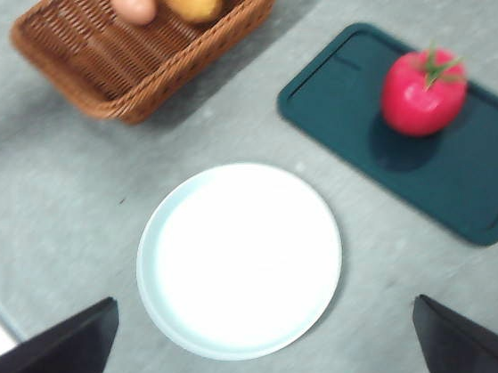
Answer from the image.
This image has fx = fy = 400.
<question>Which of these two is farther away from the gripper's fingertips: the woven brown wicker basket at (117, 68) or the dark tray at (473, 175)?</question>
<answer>woven brown wicker basket</answer>
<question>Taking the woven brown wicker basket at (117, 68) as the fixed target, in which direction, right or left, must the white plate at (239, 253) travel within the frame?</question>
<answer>left</answer>
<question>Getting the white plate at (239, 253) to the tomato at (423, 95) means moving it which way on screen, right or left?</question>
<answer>right</answer>
